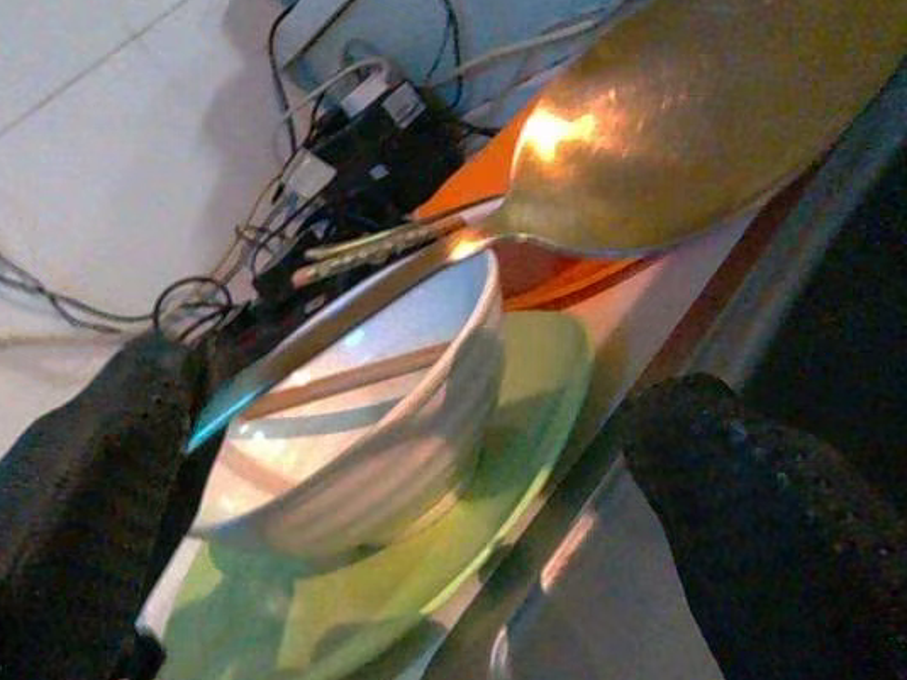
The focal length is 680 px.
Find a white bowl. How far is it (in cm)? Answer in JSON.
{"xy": [328, 479], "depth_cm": 20.9}
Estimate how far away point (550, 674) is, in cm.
17.6
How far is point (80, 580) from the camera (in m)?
0.065
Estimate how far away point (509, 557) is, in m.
0.216
